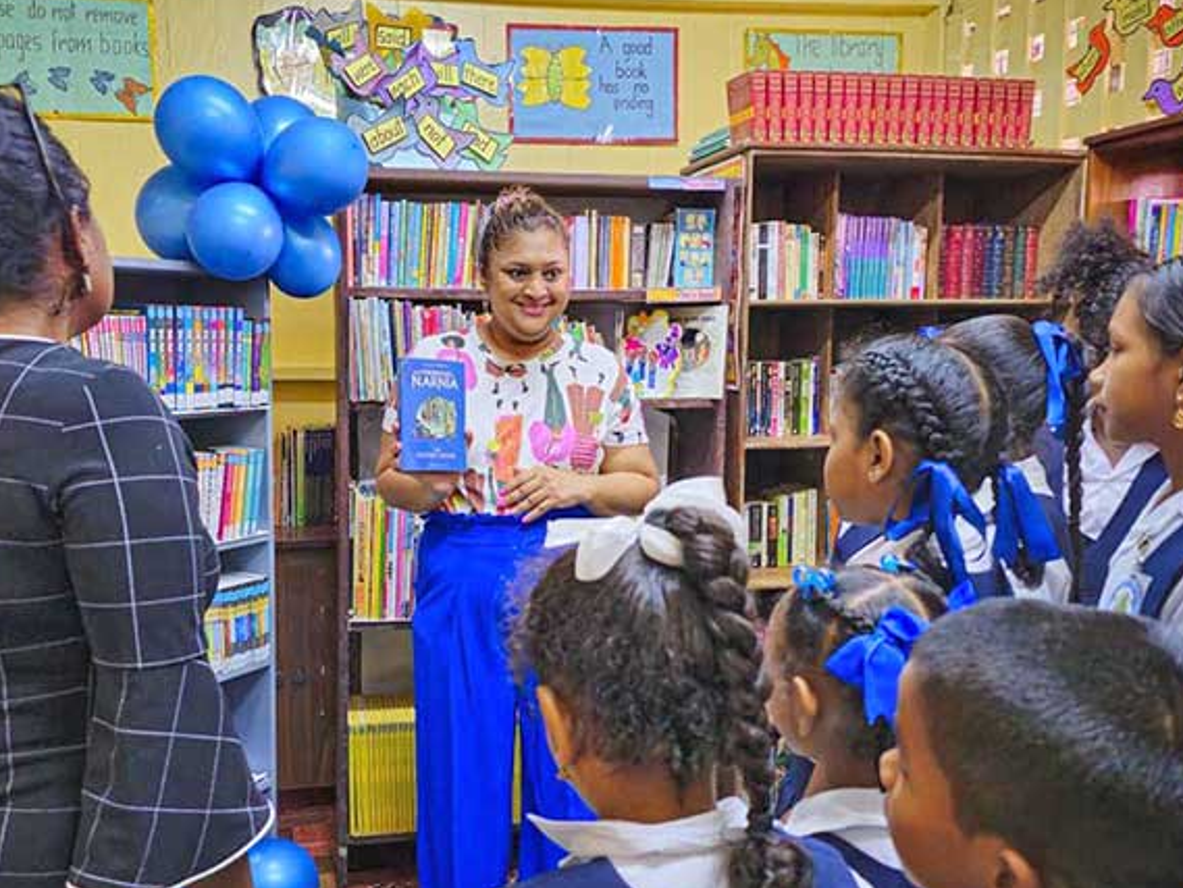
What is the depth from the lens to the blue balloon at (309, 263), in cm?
285.9
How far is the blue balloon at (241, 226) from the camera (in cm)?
264.6
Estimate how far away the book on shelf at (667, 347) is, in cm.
332.6
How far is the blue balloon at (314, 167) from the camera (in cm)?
270.5
